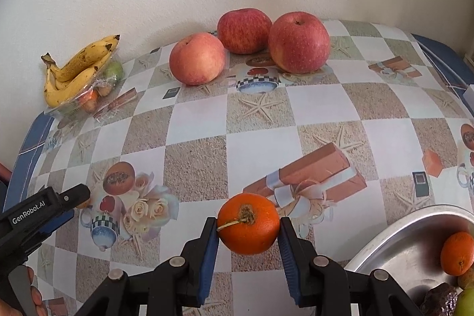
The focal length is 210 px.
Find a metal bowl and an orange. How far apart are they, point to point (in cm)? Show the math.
Metal bowl: pixel (407, 247), depth ≈ 12.3 cm
Orange: pixel (247, 219), depth ≈ 10.5 cm
Gap in the image plane ≈ 14.0 cm
Depth gap = 12.3 − 10.5 = 1.8 cm
Distance = √(gap in the image plane² + depth gap²) = √(14.0² + 1.8²) = 14.1 cm
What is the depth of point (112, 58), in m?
0.278
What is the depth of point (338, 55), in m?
0.246
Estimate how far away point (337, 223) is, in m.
0.151
